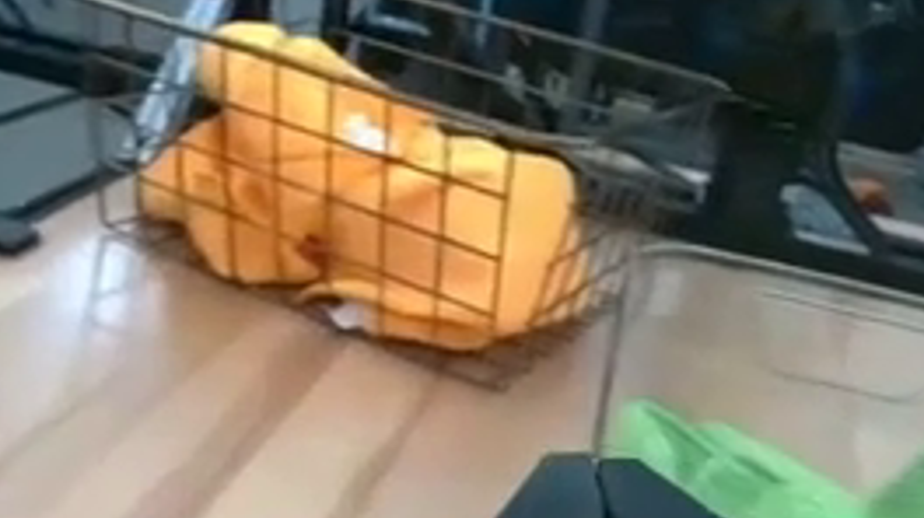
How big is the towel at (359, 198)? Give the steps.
True size: about 21.4 cm
Edge pixels: (196, 126), (580, 296)
Size in the image = sqrt((580 - 196)^2 + (296 - 126)^2) = 420 px
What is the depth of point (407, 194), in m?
0.51
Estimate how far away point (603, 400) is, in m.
0.51
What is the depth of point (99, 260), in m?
0.54
